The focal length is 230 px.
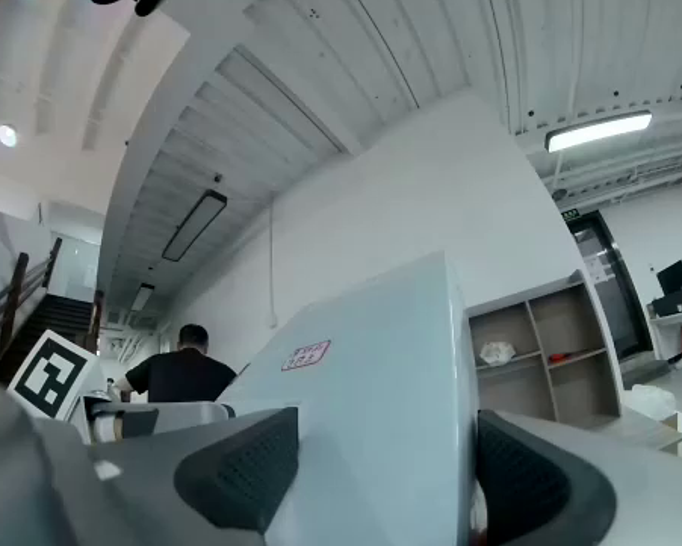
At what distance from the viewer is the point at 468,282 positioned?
98.5 cm

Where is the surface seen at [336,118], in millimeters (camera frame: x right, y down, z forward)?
(-66, -1057, 1465)

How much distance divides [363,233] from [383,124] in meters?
0.992

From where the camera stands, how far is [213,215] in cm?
193.9

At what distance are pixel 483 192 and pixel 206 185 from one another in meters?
2.298

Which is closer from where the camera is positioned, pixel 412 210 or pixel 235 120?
pixel 412 210

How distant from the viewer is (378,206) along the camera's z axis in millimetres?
1464

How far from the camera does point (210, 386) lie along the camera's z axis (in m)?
1.126

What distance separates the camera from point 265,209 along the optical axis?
239.1 cm

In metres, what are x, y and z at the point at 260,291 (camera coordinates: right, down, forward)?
(-0.709, 0.150, 2.027)

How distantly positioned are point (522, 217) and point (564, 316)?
52.5 centimetres

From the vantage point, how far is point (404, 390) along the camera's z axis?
88 millimetres

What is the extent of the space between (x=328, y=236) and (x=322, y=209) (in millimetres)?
274

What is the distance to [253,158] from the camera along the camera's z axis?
6.335 ft

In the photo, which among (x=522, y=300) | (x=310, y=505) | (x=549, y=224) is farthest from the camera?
(x=549, y=224)

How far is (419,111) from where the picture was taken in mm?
1518

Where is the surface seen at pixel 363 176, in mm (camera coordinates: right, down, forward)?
(148, -712, 1640)

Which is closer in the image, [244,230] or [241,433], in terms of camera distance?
[241,433]

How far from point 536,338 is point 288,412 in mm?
971

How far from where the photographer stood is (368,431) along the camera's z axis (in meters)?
0.079

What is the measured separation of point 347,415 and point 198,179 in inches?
98.12

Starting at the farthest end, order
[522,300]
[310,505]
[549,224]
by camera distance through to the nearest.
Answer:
[549,224], [522,300], [310,505]

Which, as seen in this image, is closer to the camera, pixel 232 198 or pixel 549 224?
pixel 549 224
